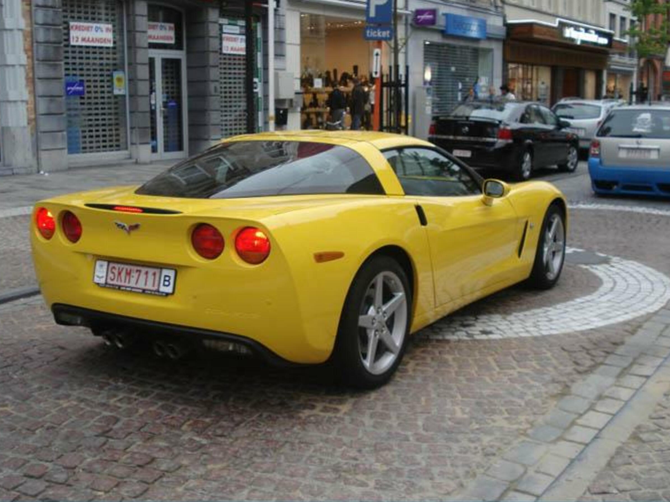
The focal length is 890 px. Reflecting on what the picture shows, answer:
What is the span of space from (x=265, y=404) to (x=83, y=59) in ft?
49.1

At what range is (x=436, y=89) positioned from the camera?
32182 mm

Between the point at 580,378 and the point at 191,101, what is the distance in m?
17.3

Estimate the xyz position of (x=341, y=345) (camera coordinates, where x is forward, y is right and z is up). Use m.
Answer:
(4.66, 0.03, -0.49)

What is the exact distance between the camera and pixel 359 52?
2869 centimetres

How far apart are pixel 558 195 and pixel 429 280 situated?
264 cm

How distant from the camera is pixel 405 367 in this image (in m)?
5.45

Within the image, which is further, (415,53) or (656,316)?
(415,53)

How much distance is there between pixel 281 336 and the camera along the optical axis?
14.2 feet

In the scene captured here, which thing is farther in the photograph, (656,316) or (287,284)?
(656,316)

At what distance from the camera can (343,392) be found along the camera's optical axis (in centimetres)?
491

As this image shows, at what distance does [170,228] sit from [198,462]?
119cm

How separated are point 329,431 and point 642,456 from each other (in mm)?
1451

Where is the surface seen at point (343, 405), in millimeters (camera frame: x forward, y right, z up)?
(4726, 46, -816)

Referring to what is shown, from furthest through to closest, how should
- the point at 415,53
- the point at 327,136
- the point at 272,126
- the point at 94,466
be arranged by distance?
1. the point at 415,53
2. the point at 272,126
3. the point at 327,136
4. the point at 94,466

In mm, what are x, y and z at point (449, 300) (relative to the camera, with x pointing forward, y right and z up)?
(5762, 732, -320)

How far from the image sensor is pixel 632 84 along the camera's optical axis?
54484 mm

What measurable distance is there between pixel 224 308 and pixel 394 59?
63.2 ft

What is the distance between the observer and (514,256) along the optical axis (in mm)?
6757

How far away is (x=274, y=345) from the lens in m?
4.36

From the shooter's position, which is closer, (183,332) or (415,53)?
(183,332)

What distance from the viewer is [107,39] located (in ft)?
60.7

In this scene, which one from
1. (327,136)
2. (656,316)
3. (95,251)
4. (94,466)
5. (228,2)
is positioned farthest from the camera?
(228,2)
